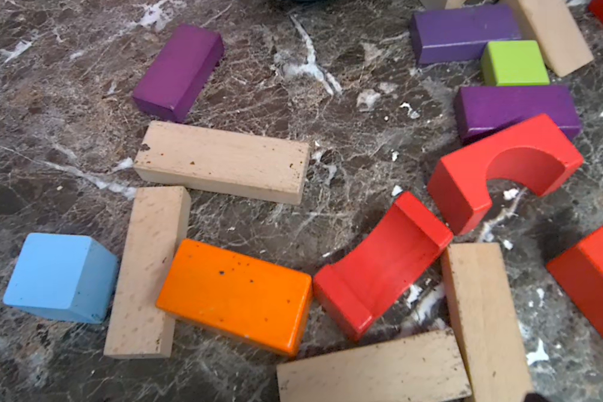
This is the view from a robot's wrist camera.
- Is it untrue that the purple bar at pixel (167, 88) is not left of the light blue cube at pixel (63, 279)?
- no
- If every pixel's y is replaced by the image height minus y, which side of the light blue cube at pixel (63, 279) does the orange block at pixel (227, 291) land on, right or left?
- right
- After turning the picture upside down, would the light blue cube at pixel (63, 279) end up nearer the bottom edge than the purple bar at pixel (167, 88)?
- no
- With a dark bar growing down from the image's top, would the purple bar at pixel (167, 88) stay uncovered longer than the light blue cube at pixel (63, 279)?
- no
